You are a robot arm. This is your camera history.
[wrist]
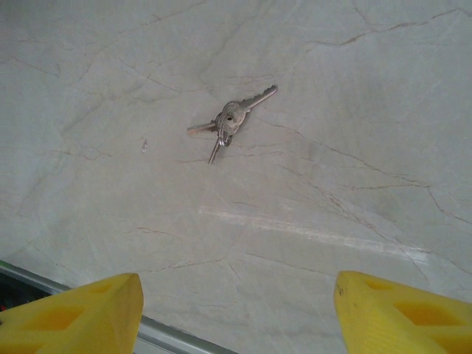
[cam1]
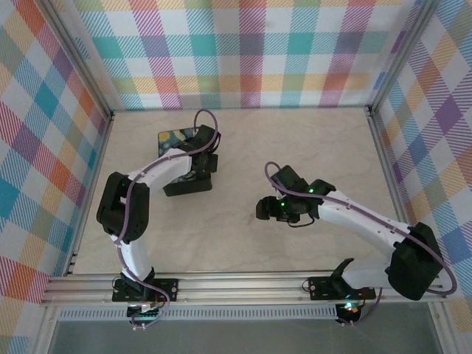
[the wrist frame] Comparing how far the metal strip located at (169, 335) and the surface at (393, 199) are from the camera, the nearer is the surface at (393, 199).
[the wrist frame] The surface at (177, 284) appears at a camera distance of 9.7 inches.
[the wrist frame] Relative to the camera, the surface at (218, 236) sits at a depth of 8.6 inches.
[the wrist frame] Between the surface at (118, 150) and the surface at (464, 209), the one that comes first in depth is the surface at (464, 209).
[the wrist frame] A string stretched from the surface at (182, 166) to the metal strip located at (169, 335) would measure 6.3 inches.
